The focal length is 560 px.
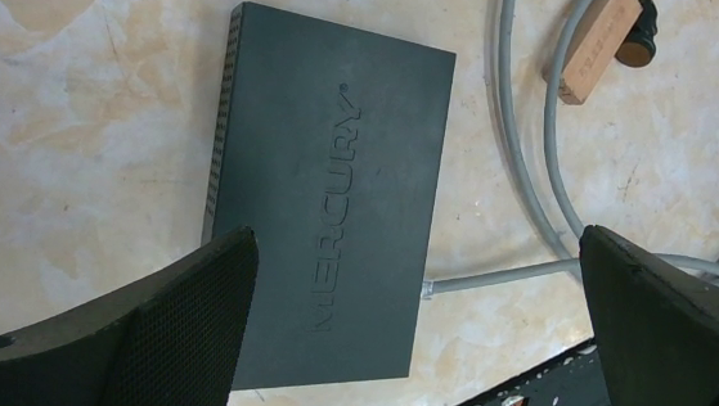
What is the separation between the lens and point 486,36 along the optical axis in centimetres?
29.0

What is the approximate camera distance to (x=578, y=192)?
333mm

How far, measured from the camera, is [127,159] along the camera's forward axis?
0.235 m

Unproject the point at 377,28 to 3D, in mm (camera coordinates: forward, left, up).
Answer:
(266, -9, 85)

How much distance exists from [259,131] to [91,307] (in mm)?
142

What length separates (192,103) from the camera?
0.790 feet

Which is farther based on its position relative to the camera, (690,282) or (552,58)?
(552,58)

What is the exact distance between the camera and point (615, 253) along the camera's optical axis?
119 mm

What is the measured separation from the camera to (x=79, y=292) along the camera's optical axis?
0.237 m

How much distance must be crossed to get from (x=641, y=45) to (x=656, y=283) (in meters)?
0.263

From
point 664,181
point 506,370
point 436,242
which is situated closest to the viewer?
point 436,242

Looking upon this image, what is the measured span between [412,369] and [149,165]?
170 mm

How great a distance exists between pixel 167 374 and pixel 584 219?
0.295 m

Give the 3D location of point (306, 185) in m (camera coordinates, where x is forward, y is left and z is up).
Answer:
(0.240, 0.022, 0.008)

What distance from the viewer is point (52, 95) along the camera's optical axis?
8.71 inches

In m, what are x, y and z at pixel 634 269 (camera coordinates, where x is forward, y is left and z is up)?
(0.109, -0.056, -0.014)

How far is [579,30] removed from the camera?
1.008 feet

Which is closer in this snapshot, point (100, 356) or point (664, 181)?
point (100, 356)

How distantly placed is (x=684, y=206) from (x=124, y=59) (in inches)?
14.25

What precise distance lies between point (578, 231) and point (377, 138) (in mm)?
140

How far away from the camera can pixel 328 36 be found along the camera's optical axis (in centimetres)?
23.2

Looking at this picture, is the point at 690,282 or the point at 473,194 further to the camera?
the point at 473,194

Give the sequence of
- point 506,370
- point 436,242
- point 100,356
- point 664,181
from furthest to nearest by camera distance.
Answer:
point 664,181 > point 506,370 > point 436,242 > point 100,356
